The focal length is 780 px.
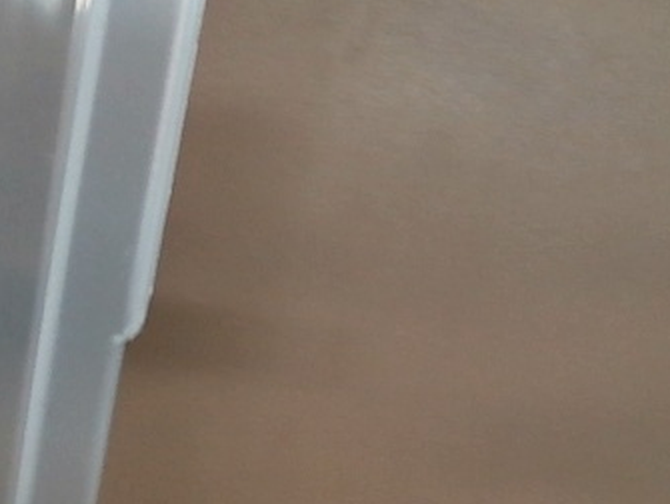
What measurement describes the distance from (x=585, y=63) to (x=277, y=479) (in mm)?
209

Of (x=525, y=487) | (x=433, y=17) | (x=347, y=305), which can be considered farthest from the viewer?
(x=525, y=487)

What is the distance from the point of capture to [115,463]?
0.317 metres

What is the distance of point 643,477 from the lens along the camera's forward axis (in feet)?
1.143

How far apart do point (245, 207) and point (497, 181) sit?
100 mm

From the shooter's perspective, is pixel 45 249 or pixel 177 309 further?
pixel 177 309

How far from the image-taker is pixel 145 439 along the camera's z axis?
316 mm

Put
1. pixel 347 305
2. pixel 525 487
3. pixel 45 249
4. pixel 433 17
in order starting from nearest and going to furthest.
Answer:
pixel 45 249 → pixel 433 17 → pixel 347 305 → pixel 525 487

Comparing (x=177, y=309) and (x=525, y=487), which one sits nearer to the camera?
(x=177, y=309)

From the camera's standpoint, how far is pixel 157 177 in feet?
0.493

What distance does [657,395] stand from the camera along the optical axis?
340mm

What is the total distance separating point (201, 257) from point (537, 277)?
0.136 meters

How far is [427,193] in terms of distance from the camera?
309mm

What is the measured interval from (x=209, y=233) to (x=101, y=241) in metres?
0.151

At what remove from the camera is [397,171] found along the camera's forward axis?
0.305 meters

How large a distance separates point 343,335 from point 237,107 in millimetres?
101

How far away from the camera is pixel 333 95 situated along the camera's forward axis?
11.64 inches

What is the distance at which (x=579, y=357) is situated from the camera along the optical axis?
332 millimetres

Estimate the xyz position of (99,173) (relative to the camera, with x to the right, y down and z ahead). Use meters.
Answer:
(-0.046, -0.015, 0.149)

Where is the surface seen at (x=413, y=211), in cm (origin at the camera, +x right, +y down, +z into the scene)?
(3.0, -1.6, 30.9)

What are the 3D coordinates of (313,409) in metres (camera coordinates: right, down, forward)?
(-0.010, 0.065, 0.323)

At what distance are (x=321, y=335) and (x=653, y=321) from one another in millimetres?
139

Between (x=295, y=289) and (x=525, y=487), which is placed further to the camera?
(x=525, y=487)
